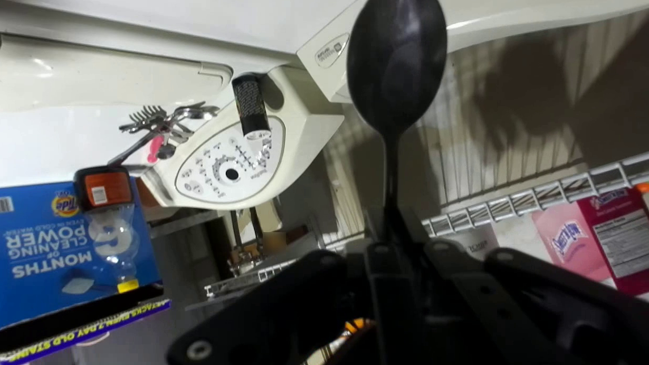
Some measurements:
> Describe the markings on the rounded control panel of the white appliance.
It has small dark symbols and text arranged around a round black spot.
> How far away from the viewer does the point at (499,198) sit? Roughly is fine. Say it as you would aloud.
four hundred twenty-two millimetres
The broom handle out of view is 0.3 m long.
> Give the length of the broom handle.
The broom handle is 0.3 m long.
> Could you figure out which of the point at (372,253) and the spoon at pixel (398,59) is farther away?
the spoon at pixel (398,59)
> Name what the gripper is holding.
a black spoon
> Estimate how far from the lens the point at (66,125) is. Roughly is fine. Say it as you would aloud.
five hundred fifty millimetres
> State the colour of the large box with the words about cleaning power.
blue
